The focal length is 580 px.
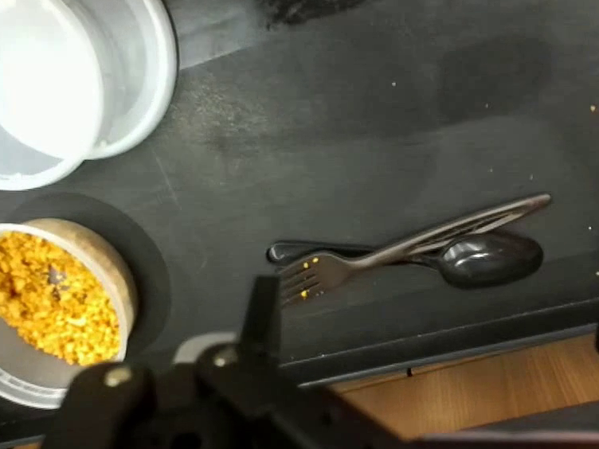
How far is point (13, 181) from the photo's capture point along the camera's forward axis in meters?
0.35

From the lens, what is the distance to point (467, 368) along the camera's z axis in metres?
0.35

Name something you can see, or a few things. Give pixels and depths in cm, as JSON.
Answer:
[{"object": "round tub", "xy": [52, 300], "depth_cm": 37.8}, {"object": "black spoon", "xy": [490, 259], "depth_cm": 32.3}, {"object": "dark plastic fork", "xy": [334, 267], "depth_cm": 34.0}]

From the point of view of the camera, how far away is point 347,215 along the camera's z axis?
0.33 meters

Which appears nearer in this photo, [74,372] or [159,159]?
[159,159]

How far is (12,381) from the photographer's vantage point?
379mm

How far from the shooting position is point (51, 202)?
364mm

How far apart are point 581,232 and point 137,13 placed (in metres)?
0.26

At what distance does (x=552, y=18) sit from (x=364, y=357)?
0.21 m

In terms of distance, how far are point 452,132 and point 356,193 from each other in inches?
2.42

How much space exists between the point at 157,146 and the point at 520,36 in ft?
0.67

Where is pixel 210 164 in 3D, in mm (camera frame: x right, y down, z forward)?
(-50, -34, 337)

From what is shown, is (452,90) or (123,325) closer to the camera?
(452,90)

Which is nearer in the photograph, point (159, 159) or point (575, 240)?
point (575, 240)

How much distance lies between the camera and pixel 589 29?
0.909 ft

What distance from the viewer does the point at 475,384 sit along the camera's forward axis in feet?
1.16

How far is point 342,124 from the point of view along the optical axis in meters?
0.32

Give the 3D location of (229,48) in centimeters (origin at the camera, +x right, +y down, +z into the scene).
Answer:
(-3.6, -9.3, 31.3)
